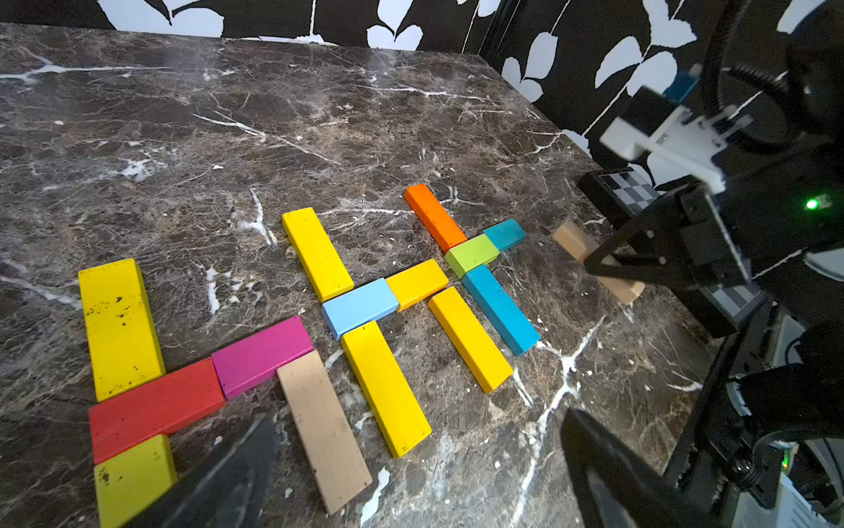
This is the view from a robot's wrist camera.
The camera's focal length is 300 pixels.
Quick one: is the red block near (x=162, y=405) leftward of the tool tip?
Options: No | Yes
Yes
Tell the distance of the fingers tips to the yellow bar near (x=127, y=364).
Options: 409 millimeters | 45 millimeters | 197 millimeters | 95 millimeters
197 millimeters
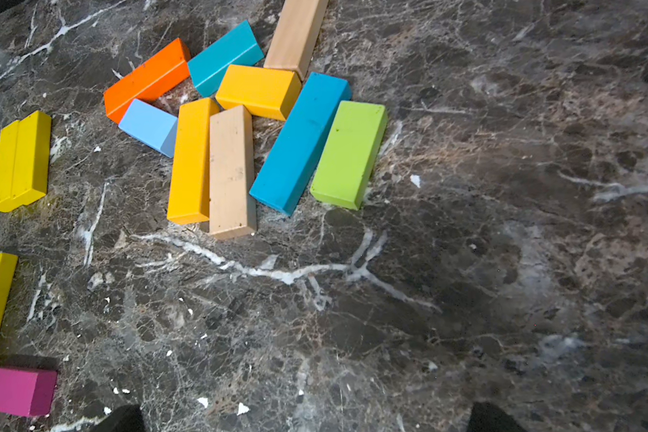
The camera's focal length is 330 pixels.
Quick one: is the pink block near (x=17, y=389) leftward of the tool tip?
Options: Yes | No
Yes
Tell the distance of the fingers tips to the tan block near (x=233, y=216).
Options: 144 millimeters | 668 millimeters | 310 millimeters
144 millimeters
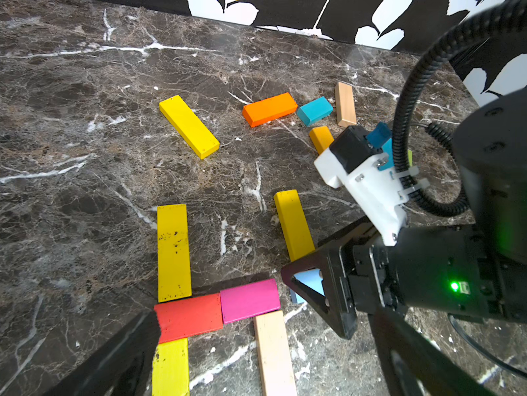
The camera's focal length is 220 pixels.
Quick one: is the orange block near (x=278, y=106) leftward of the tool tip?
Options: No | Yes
No
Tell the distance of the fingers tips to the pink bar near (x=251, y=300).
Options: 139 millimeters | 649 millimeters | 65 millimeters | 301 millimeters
139 millimeters
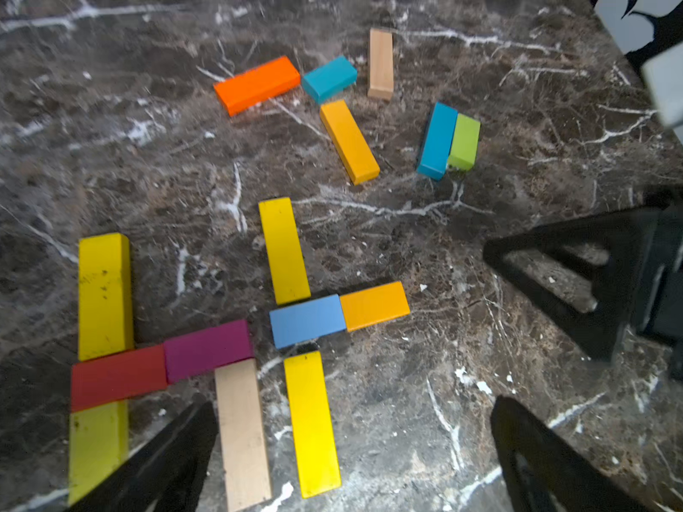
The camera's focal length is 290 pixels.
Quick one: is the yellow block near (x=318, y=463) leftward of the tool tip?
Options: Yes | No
Yes
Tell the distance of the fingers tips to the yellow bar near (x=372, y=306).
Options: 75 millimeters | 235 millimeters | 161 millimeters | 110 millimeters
161 millimeters
